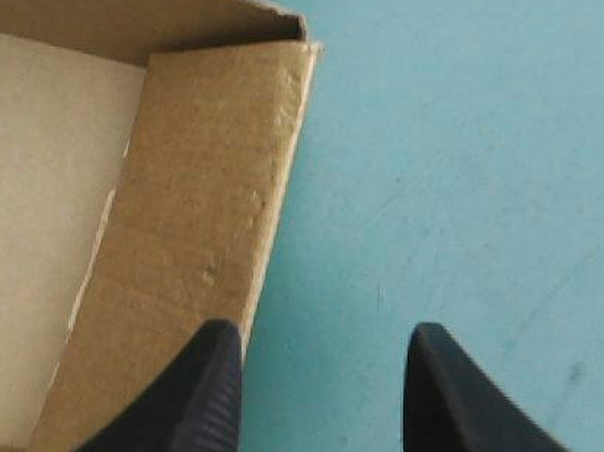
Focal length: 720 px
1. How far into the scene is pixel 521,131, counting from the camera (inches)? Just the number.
13.2
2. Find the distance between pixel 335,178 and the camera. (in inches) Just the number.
13.0
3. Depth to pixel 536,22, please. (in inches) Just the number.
13.4
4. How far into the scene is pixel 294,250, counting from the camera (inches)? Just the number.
12.8
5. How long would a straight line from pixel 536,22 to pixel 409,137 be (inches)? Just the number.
3.3
